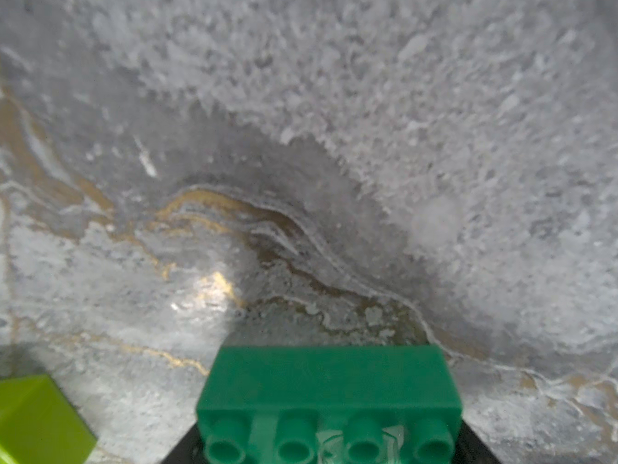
Input: Starting from the current fingertip position, how should the arm move in the gripper frame to reach the dark green brick at (328, 384)? Reply in plain English.
Output: The TCP reaches the dark green brick at (328, 384) after a tool-frame translation of 1 mm left, 27 mm up and 9 mm back.
